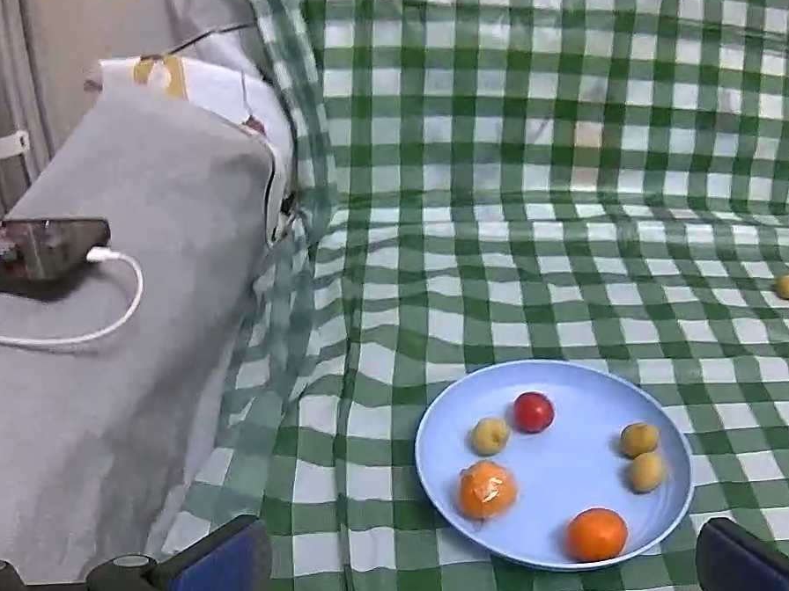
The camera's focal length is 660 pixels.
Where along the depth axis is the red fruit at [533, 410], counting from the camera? Estimated at 49 cm.
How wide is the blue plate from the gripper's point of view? Around 20 cm across.
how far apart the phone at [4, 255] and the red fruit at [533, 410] It's about 39 cm.
